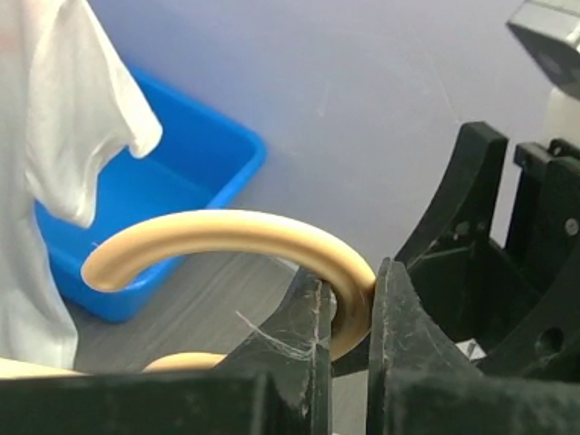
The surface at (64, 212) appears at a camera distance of 489 mm.
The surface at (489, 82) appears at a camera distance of 612 mm.
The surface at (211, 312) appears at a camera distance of 777 mm.
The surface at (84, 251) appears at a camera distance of 783 mm.
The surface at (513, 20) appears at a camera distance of 190 mm.
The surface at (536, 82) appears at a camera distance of 585 mm.
